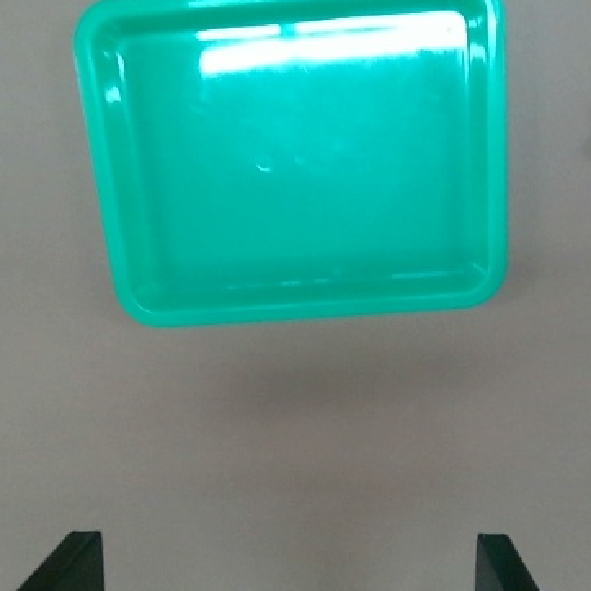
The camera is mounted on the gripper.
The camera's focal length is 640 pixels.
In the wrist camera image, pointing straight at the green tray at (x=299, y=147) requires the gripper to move up.
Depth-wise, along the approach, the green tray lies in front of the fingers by 38.2cm.
